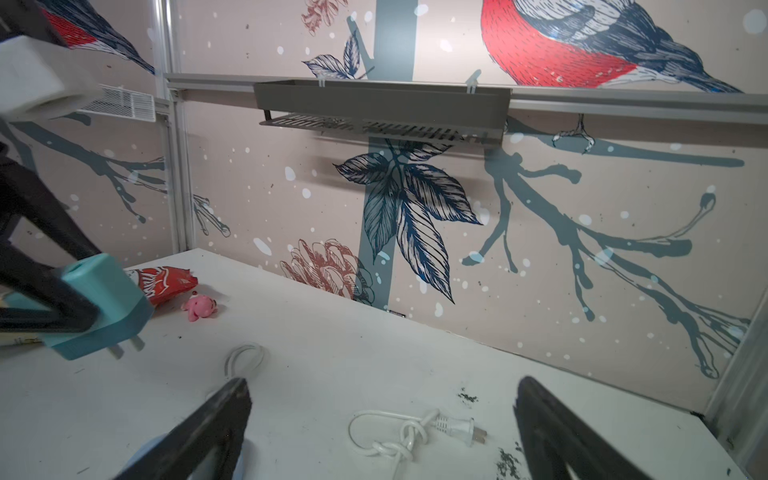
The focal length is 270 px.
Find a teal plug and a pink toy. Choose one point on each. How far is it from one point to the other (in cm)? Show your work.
Teal plug: pixel (94, 275), depth ≈ 14.7 cm
Pink toy: pixel (201, 305), depth ≈ 47.8 cm
Difference across the image ≈ 19.0 cm
Depth difference = 47.8 - 14.7 = 33.1 cm
Straight-line distance = sqrt(difference across the image^2 + depth difference^2) = sqrt(19.0^2 + 33.1^2) = 38.2 cm
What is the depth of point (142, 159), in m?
0.680
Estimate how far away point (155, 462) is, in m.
0.060
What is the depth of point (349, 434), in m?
0.321
